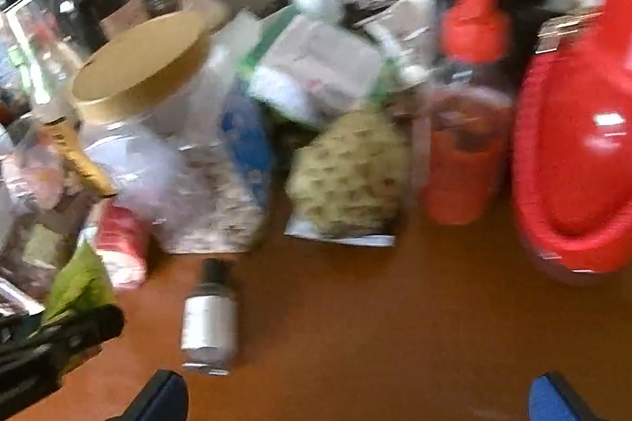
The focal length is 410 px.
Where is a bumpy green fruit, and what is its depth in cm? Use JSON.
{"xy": [351, 175], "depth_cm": 24.6}
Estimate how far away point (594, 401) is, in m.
0.21
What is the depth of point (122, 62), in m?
0.18
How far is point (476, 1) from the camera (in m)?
0.16
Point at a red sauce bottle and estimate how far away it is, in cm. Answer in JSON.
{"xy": [464, 116], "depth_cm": 20.8}
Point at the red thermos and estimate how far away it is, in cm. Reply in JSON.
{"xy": [612, 116], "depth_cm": 14.9}
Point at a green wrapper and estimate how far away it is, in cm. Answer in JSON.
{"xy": [80, 284], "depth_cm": 16.9}
